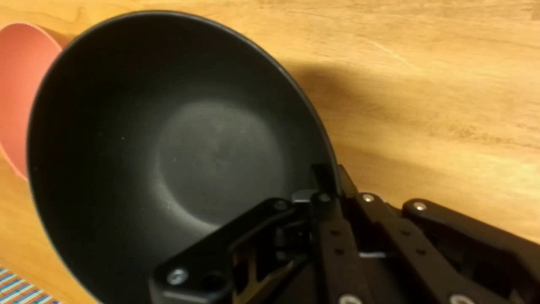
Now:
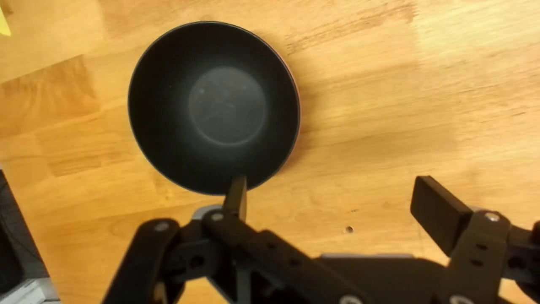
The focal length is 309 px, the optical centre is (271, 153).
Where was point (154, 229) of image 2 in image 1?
on the gripper
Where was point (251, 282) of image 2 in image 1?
on the gripper
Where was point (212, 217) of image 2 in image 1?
on the gripper
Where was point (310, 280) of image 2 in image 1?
on the gripper
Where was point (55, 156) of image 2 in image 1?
out of view
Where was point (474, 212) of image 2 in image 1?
on the gripper
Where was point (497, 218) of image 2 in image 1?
on the gripper
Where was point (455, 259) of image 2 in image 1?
on the gripper
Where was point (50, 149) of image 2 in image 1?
out of view
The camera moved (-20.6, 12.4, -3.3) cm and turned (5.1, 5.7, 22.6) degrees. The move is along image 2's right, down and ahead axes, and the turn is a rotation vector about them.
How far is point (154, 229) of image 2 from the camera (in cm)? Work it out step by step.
In image 1: it moves with the camera, so can't triangulate
Depth by eye: about 10.4 cm
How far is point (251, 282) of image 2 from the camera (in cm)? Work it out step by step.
In image 1: it moves with the camera, so can't triangulate
Depth by eye: about 9.9 cm
